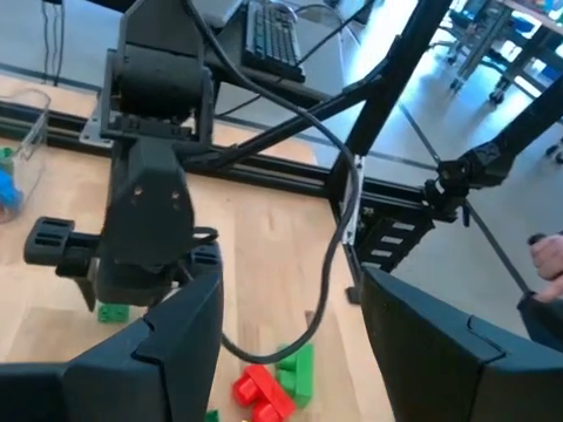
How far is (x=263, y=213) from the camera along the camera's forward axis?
0.63 metres

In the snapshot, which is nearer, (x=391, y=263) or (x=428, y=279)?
(x=391, y=263)

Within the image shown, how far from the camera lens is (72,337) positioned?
380 millimetres

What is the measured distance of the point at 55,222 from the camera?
1.111 ft

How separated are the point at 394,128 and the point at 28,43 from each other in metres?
2.70

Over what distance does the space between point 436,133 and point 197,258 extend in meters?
3.41

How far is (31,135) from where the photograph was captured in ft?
1.43

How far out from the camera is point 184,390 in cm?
6.8

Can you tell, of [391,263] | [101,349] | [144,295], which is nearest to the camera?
[101,349]

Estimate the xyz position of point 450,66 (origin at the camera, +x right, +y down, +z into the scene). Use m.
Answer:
(2.147, -1.844, 4.987)

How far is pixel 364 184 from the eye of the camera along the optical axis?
2.436 feet

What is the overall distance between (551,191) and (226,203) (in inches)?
140.96

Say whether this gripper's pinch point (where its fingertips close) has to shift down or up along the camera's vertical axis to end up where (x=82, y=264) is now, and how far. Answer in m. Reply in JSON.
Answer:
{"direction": "down", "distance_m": 0.028}

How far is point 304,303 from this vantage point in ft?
1.72

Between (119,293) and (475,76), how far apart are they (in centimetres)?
531.8

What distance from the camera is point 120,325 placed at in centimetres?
40.8

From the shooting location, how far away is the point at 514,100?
4.23 meters

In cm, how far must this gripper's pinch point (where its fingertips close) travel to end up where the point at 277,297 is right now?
41.6

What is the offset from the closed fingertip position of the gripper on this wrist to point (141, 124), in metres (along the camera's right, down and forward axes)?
(-0.102, -0.082, 0.155)

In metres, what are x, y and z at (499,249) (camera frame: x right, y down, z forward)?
(1.326, 0.234, 2.409)

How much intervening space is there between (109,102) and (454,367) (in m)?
0.27

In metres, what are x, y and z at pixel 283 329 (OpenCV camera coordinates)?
(0.001, 0.151, 0.480)

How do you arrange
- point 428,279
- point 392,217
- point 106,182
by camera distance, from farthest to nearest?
point 428,279 > point 392,217 > point 106,182

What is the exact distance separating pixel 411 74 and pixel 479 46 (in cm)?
441.7

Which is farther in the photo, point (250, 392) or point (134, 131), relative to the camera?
point (250, 392)

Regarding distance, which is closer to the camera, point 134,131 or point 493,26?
point 134,131

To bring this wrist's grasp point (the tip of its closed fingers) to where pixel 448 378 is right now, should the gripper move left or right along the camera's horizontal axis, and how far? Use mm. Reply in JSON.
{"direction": "right", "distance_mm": 27}
